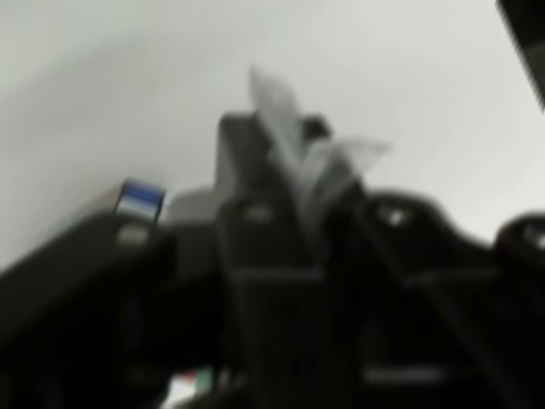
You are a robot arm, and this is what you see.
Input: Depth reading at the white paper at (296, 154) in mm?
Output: 158 mm
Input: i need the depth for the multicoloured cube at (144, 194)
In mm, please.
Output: 407 mm
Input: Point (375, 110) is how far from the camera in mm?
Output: 395 mm
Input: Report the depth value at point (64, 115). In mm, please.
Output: 395 mm
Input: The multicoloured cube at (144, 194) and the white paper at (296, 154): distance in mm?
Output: 257 mm
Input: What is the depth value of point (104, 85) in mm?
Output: 388 mm
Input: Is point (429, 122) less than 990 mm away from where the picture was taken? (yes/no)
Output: Yes
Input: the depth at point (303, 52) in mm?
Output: 382 mm
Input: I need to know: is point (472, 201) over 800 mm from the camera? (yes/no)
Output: No
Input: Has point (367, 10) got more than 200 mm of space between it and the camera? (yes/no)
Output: Yes
